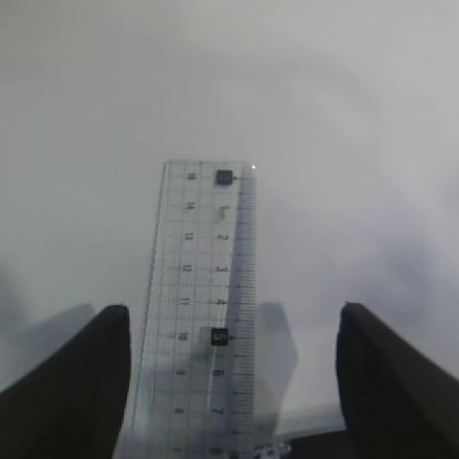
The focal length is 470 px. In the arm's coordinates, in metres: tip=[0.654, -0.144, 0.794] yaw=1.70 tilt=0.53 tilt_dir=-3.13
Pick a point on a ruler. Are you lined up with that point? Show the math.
Ruler: pixel (192, 384)
Spot straight below the gripper: (228, 330)
Error right in the picture ≈ -0.011 m
Error up in the picture ≈ -0.015 m
Picture right, in the arm's axes = (cos(yaw), sin(yaw)) = (cos(1.70), sin(1.70)) = (-0.129, 0.992)
Picture up, in the arm's axes = (-sin(yaw), cos(yaw)) = (-0.992, -0.129)
Move = error right × picture right + error up × picture up = -0.011 × (-0.129, 0.992) + (-0.015) × (-0.992, -0.129) = (0.016, -0.009) m
New position = tip + move = (0.654, -0.144) + (0.016, -0.009) = (0.670, -0.153) m
Distance to move = √(0.016² + (-0.009)²) = 0.018 m
Lined up (within 0.02 m)? 0.018 < 0.02, so yes
